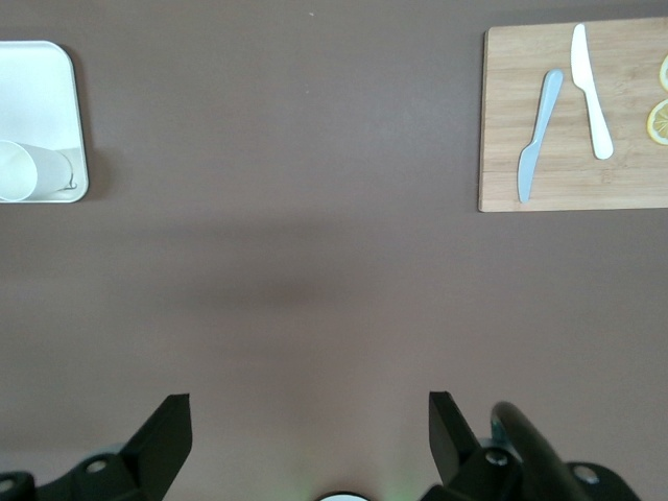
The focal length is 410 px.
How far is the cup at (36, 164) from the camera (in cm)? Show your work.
Actual size ≈ 6.9 cm
Edges: (36, 146), (36, 198)
Size in the image = 198 - 146 = 52 px
Distance from the camera = focal length · actual size / size in the image = 410 · 6.9 / 52 = 54.4 cm
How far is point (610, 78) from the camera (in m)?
0.523
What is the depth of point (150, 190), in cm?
59.3
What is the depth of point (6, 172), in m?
0.536
